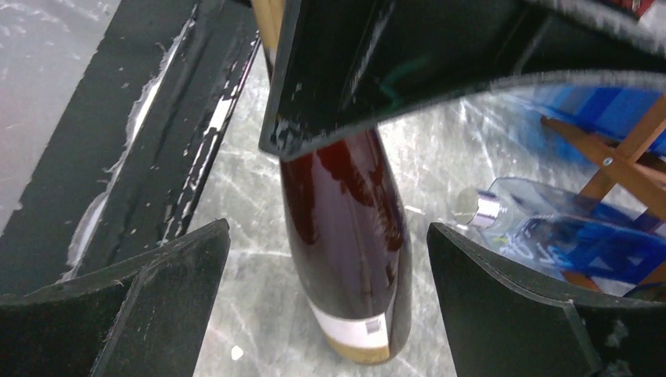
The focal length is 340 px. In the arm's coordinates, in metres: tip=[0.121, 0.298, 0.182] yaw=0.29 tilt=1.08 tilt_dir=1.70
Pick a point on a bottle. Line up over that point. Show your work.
Bottle: pixel (348, 233)
Spot straight below the gripper: (314, 232)
Gap right in the picture ~ 0.016 m
Gap up in the picture ~ -0.001 m
Picture right, in the arm's axes = (cos(yaw), sin(yaw)) = (cos(0.29), sin(0.29)) = (0.958, 0.286)
Picture up, in the arm's axes = (-sin(yaw), cos(yaw)) = (-0.286, 0.958)
Move = gap right * picture right + gap up * picture up = 0.016 * (0.958, 0.286) + (-0.001) * (-0.286, 0.958) = (0.016, 0.004) m
Goal = tip + move = (0.121, 0.298) + (0.016, 0.004) = (0.137, 0.302) m
Length of the move = sqrt(0.016**2 + 0.004**2) = 0.016 m
Lined up already (within 0.02 m)? 0.016 < 0.02, so yes
